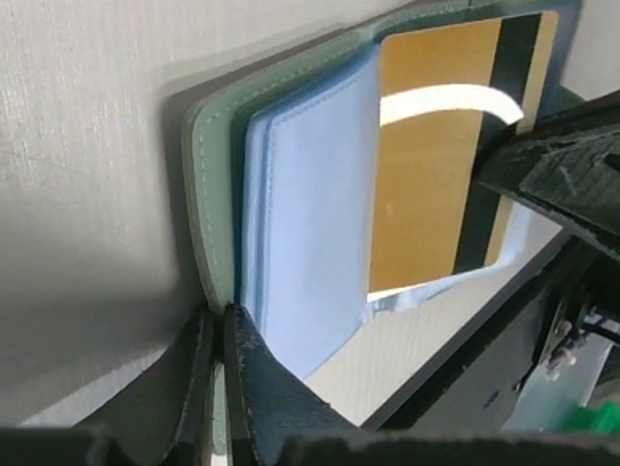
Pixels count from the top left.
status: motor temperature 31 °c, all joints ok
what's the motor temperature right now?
31 °c
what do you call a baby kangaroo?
a joey
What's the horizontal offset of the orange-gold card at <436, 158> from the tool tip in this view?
right: 6.2 cm
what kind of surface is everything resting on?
it's on a pale, light grey surface that looks like a tabletop.
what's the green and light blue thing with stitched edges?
an open card holder
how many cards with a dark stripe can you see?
just one
